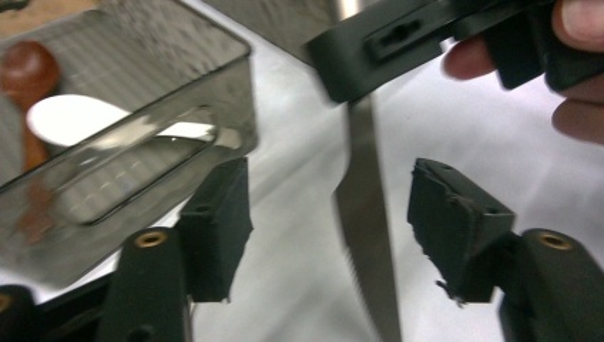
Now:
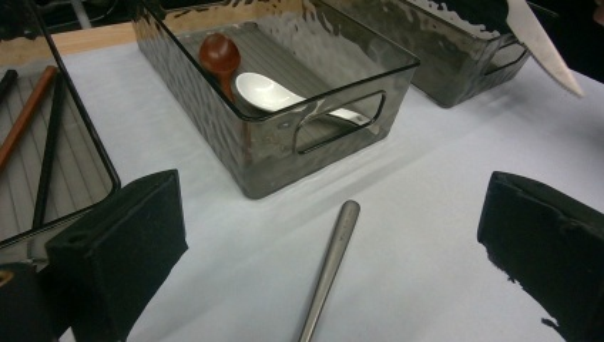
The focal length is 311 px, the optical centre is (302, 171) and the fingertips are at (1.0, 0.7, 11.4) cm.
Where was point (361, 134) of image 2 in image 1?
[213, 153]
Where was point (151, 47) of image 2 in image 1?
out of view
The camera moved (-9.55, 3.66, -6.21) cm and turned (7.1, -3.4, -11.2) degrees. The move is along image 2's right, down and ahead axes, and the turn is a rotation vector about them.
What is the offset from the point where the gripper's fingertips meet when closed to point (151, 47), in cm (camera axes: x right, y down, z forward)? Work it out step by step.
Same point in image 1: out of view, so can't triangulate
Estimated depth ≈ 28.9 cm
Right of the camera ≈ -14.1 cm
Down from the camera ≈ -11.7 cm
From the fingertips = (right, down, depth) - fingertips = (-14.1, -11.7, 28.9) - (1.0, 0.7, 11.4) = (-15.1, -12.4, 17.5) cm
Between the fingers? no
